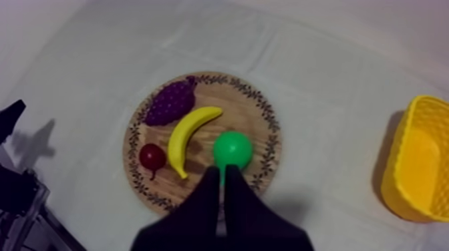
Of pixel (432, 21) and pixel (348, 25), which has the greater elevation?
The one that's higher is pixel (432, 21).
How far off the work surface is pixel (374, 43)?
Measured up from the work surface, pixel (374, 43) is at 2.5 cm.
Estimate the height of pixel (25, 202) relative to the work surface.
Measured up from the work surface, pixel (25, 202) is at 3.9 cm.
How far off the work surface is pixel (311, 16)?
Relative to the work surface, the height of pixel (311, 16) is 2.5 cm.
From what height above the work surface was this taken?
The lens's height over the work surface is 45.0 cm.
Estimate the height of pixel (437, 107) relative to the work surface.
Pixel (437, 107) is 8.5 cm above the work surface.
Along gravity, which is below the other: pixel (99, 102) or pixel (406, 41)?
Of pixel (99, 102) and pixel (406, 41), pixel (99, 102) is lower.
